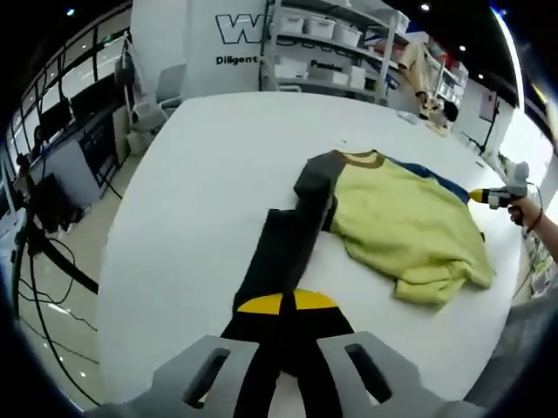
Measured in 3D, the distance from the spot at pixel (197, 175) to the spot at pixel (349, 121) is 38.0 centimetres.
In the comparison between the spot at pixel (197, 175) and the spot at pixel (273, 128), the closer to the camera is the spot at pixel (197, 175).
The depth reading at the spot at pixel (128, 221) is 20.0 centimetres.
